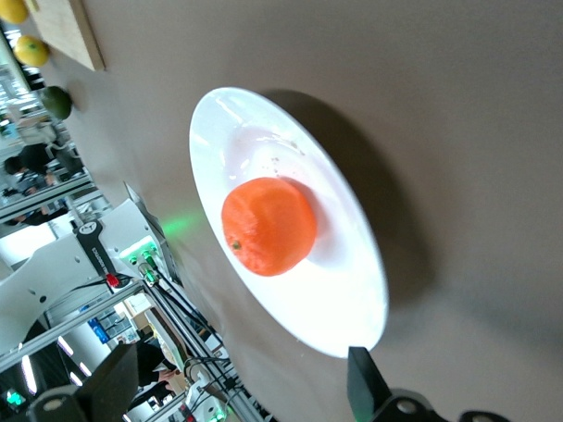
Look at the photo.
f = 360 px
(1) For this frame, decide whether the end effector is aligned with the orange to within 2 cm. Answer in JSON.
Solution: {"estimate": false}
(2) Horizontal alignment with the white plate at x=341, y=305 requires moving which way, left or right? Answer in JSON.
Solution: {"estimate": "right"}
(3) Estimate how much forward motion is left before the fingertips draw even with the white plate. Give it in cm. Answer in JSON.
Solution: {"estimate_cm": 9.3}
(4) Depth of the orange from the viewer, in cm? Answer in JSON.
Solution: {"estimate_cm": 23.8}
